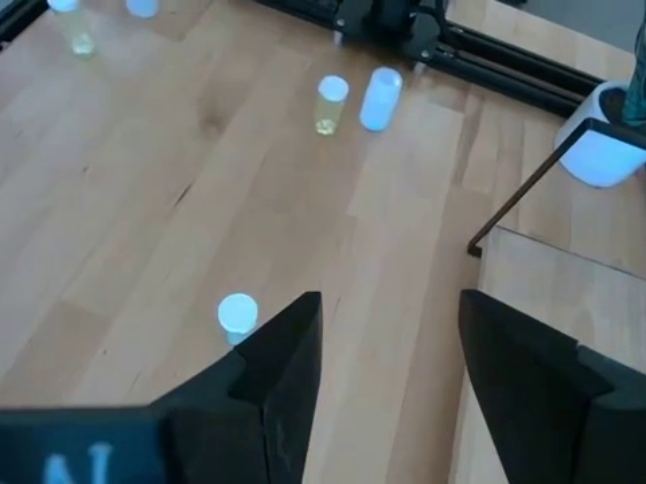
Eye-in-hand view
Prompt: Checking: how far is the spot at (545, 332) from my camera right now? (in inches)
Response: 3.0 inches

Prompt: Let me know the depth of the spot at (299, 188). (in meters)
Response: 0.429 meters

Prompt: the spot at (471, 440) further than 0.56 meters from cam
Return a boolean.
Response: false

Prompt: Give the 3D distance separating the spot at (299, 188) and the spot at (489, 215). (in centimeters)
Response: 20.0 centimeters

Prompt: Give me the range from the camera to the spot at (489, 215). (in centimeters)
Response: 44.5 centimeters

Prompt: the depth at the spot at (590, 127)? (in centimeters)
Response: 26.9 centimeters

